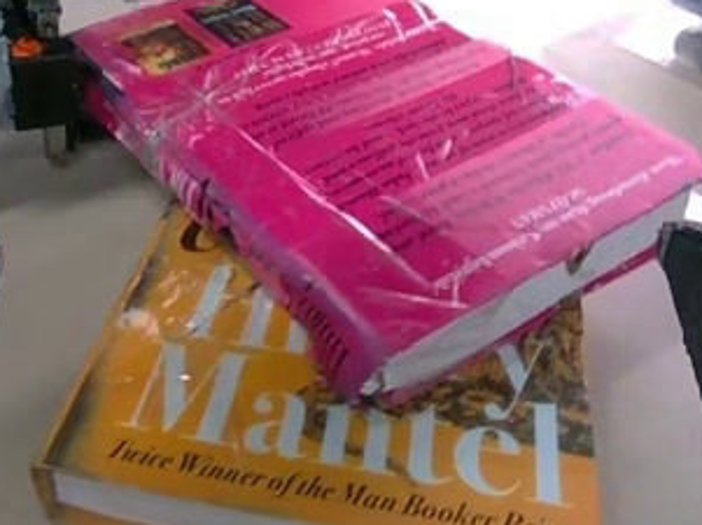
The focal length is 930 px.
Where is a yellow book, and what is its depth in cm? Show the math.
Pixel: (327, 470)
Opposite edges: (91, 362), (596, 478)
Size in pixels = √((596 - 91)² + (478 - 362)²) = 518 px
Physical size ≈ 15.1 cm
Depth = focal length · physical size / size in pixels = 930 · 15.1 / 518 = 27.1 cm
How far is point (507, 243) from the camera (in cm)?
29.3
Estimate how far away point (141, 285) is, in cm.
31.7
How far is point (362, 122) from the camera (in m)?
0.347
